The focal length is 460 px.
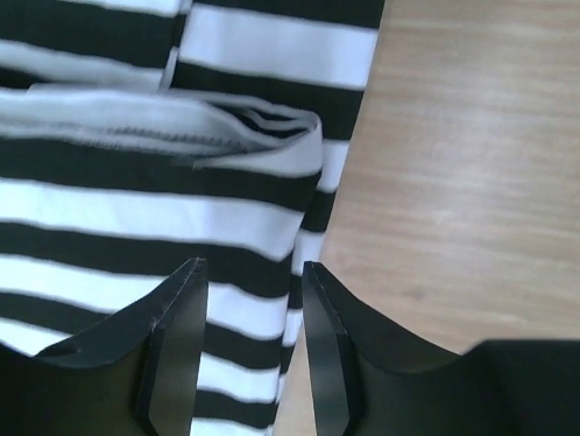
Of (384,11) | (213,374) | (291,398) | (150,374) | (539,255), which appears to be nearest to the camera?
(150,374)

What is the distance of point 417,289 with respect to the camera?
0.649ft

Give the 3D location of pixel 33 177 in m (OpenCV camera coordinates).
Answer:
(-0.104, -0.016, 0.178)

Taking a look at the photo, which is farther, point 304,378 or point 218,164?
point 304,378

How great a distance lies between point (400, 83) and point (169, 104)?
0.082m

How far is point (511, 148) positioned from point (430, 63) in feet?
0.143

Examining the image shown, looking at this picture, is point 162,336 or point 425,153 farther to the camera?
point 425,153

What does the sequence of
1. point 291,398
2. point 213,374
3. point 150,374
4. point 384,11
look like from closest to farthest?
point 150,374 → point 384,11 → point 213,374 → point 291,398

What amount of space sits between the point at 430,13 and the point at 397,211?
73 mm

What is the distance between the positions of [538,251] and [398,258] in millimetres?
53

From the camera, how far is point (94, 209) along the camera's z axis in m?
0.182

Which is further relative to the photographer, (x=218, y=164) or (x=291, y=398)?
(x=291, y=398)

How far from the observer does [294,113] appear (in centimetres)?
16.5

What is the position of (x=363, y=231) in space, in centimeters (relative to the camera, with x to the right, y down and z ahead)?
(3.0, 0.5, 19.0)

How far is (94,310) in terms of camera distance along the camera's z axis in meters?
0.202

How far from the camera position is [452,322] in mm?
202

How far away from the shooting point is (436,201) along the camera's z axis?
182 millimetres

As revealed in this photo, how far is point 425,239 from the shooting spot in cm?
18.8

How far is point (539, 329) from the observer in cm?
19.8

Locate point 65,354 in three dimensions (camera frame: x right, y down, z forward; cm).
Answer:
(-3.5, 2.1, 6.8)

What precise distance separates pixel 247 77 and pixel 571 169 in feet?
0.402

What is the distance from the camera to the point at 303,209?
0.570ft

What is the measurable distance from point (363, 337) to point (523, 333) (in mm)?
146
